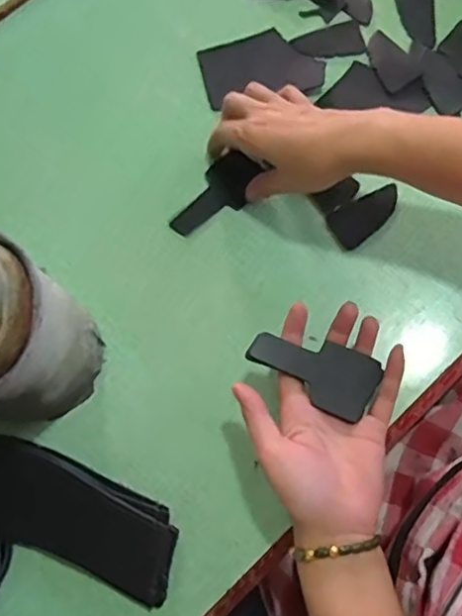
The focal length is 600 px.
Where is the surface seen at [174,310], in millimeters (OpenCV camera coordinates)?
(-44, 3, 499)

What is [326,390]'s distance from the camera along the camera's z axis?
407mm

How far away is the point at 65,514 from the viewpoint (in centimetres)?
44.5

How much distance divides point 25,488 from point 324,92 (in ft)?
1.340

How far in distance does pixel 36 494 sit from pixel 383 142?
1.152 feet

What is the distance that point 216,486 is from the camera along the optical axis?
448 millimetres

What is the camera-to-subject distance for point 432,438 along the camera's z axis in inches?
18.54

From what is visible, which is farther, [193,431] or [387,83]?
[387,83]

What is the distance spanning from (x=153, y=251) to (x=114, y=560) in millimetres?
244

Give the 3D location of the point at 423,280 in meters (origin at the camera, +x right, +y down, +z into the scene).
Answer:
(0.158, -0.022, 0.472)

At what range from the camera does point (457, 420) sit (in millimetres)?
478

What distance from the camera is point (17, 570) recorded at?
44.5 centimetres

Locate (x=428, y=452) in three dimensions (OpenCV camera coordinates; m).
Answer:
(0.165, 0.120, 0.474)

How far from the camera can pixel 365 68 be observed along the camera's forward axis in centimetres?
54.0

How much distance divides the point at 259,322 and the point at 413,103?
9.39 inches

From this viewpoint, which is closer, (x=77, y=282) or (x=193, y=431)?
(x=193, y=431)

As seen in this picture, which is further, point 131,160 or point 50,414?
point 131,160

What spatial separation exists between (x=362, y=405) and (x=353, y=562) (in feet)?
0.338

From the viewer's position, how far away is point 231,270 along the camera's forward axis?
50.4cm

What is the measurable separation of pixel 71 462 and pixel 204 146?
0.285 m

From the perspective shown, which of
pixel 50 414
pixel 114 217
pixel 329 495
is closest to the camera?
pixel 329 495

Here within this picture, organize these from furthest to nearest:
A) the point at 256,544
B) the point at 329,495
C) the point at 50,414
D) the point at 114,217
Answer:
the point at 114,217 > the point at 50,414 > the point at 256,544 > the point at 329,495

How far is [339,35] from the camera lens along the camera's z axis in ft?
1.826
